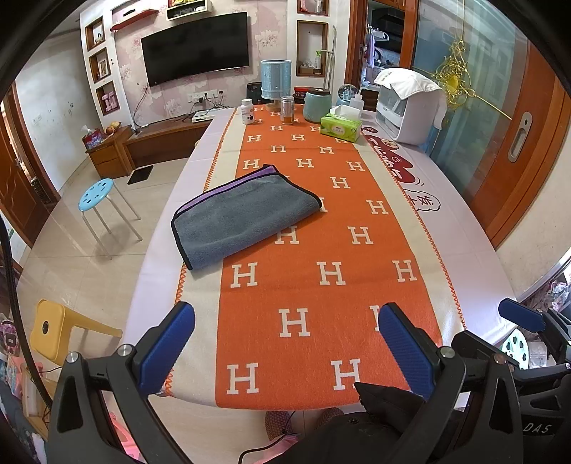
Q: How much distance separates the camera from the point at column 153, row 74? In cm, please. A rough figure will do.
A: Depth: 146 cm.
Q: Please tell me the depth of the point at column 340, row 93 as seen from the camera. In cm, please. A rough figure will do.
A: Roughly 82 cm from the viewpoint.
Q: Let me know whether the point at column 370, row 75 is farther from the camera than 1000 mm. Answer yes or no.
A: Yes
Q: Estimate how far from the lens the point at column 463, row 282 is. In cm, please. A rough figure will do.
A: About 35 cm.
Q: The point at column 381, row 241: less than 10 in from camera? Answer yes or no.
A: No
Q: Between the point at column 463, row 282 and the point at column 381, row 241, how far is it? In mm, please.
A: About 218 mm.
